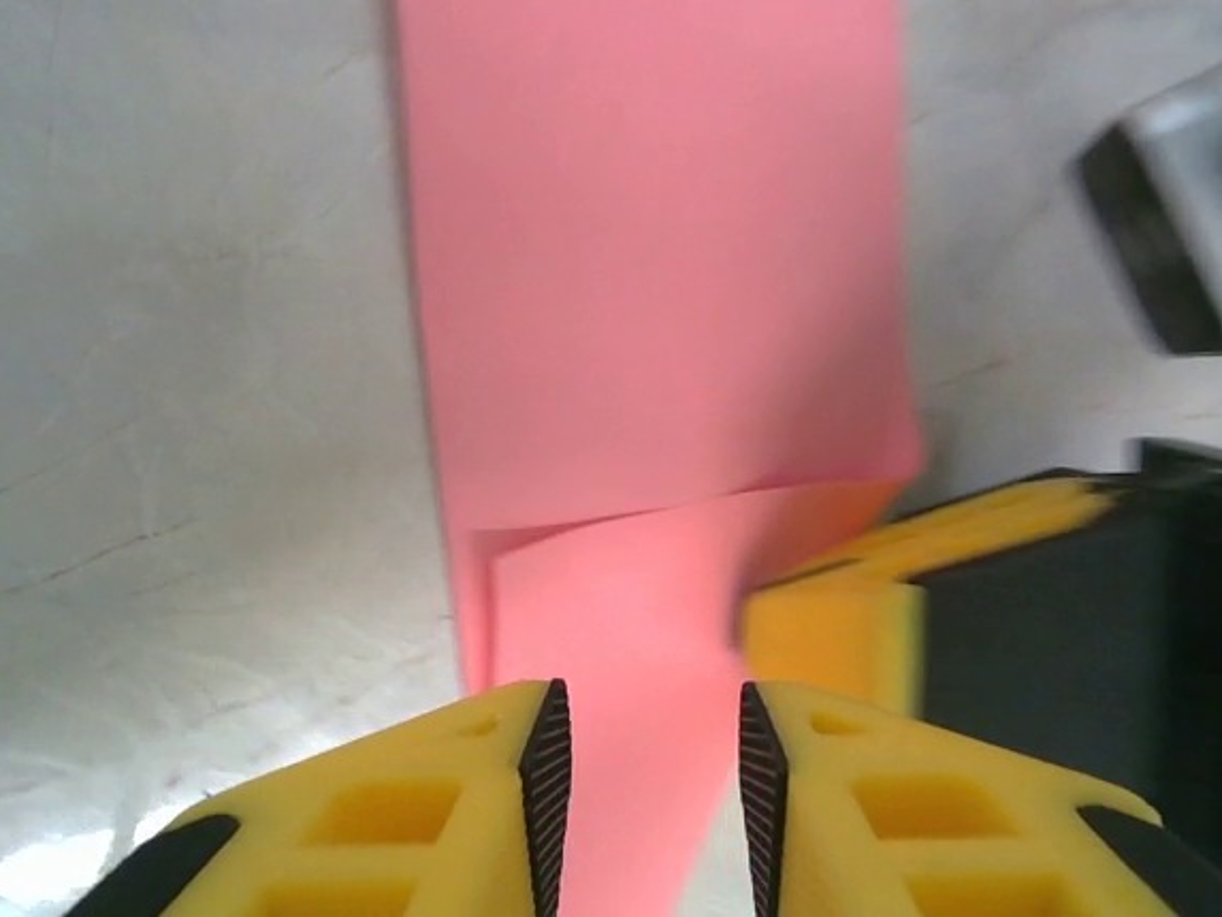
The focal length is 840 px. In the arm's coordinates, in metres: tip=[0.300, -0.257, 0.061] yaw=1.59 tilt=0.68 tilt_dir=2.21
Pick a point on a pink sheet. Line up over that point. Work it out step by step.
Pink sheet: at (651, 105)
Going straight down, the gripper lands at: (491, 614)
Error right in the image ≈ 0.030 m
Error up in the image ≈ 0.081 m
Image right, in the arm's axes = (cos(yaw), sin(yaw)) = (cos(1.59), sin(1.59)) = (-0.019, 1.000)
Image up, in the arm's axes = (-sin(yaw), cos(yaw)) = (-1.000, -0.019)
Move = error right × image right + error up × image up = 0.030 × (-0.019, 1.000) + 0.081 × (-1.000, -0.019) = (-0.082, 0.028) m
New position = tip + move = (0.300, -0.257) + (-0.082, 0.028) = (0.218, -0.229) m
Distance to move = √((-0.082)² + 0.028²) = 0.087 m
Lined up before the move (within 0.02 m)? 0.087 ≥ 0.02, so no
